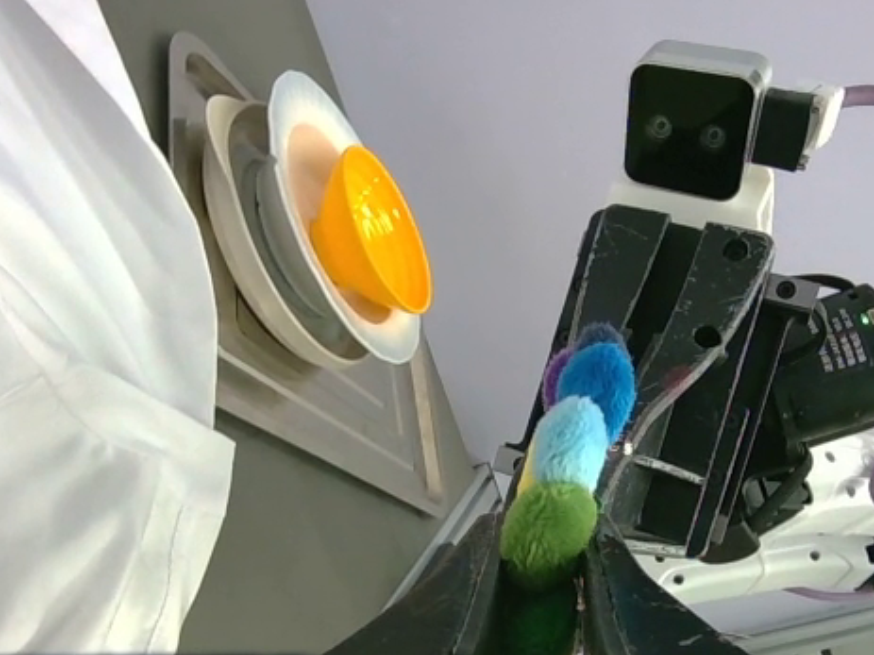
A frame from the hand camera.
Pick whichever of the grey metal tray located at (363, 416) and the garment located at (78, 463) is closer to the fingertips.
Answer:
the garment
